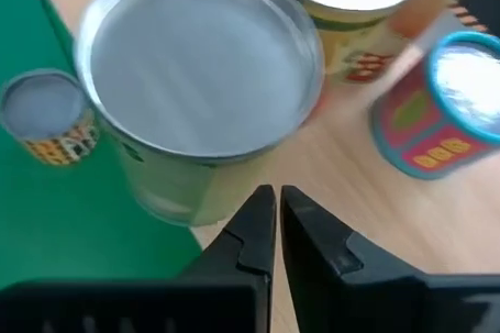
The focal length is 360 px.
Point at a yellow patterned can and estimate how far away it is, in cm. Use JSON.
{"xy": [44, 112], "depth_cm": 28.0}
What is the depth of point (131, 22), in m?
0.11
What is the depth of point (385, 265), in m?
0.06
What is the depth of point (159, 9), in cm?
11.3
